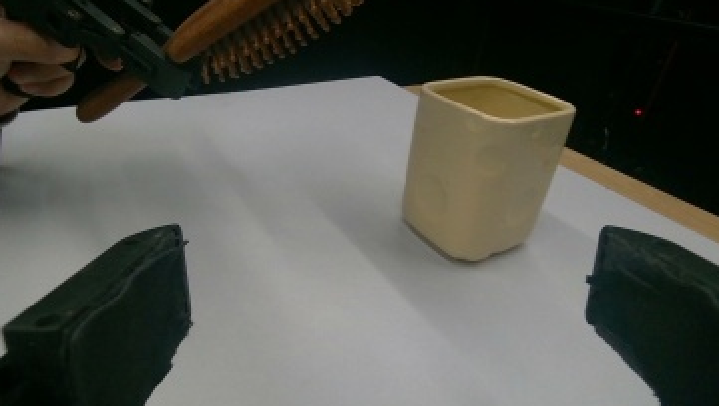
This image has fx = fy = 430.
Find the depth of point (502, 357).
(A) 0.244 meters
(B) 0.112 meters
Answer: (A)
More than 1 meter between the camera and point (632, 118)?
(A) Yes
(B) No
Answer: (A)
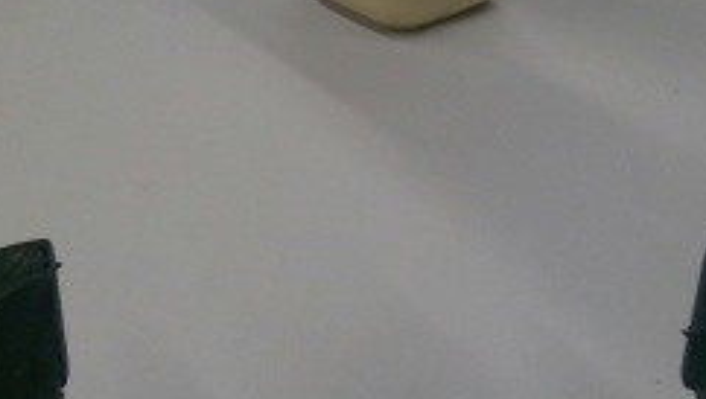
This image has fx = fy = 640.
Find the depth of point (646, 345).
(A) 0.600 meters
(B) 0.163 meters
(C) 0.312 meters
(D) 1.151 meters
Answer: (B)
More than 0.11 meters between the camera and point (485, 315)?
(A) Yes
(B) No
Answer: (A)
